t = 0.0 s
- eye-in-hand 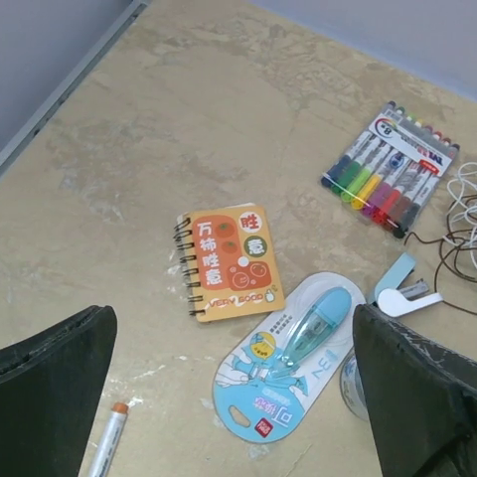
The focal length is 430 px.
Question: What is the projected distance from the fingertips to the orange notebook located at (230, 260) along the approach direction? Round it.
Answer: Roughly 17 cm.

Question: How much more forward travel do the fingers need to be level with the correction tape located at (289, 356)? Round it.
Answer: Roughly 9 cm.

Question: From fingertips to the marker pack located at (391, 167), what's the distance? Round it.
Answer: Roughly 35 cm.

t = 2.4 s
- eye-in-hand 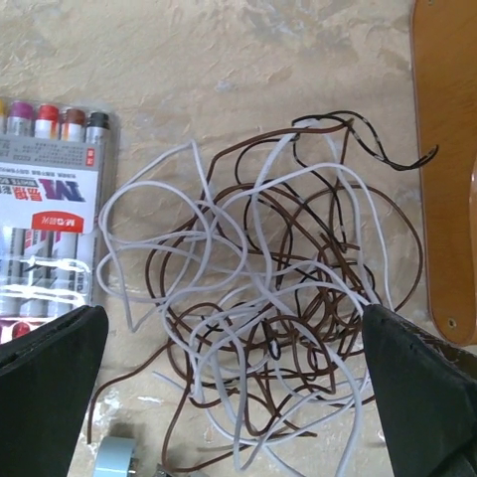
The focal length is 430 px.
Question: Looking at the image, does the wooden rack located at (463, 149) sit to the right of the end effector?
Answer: Yes.

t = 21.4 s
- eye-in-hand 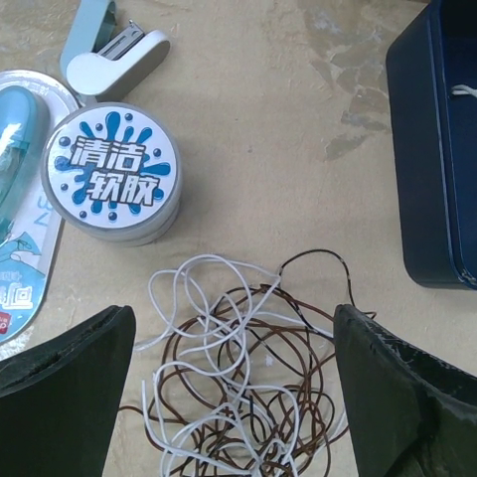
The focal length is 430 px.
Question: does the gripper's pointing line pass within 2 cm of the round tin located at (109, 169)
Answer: No.

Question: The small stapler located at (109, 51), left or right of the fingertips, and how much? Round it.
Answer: 8 cm left.

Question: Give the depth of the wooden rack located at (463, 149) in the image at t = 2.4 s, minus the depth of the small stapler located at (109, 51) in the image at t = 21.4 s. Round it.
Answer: -5 cm.

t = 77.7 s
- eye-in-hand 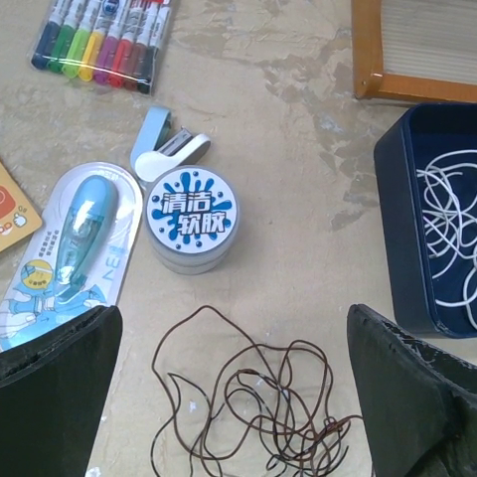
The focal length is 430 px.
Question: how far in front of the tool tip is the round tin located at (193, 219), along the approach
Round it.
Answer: Roughly 12 cm.

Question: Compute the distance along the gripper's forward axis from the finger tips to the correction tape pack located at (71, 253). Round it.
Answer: Roughly 12 cm.

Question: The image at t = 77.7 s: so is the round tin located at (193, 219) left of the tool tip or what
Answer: Yes.

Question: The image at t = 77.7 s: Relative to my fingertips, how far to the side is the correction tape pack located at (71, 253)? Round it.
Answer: 13 cm left.

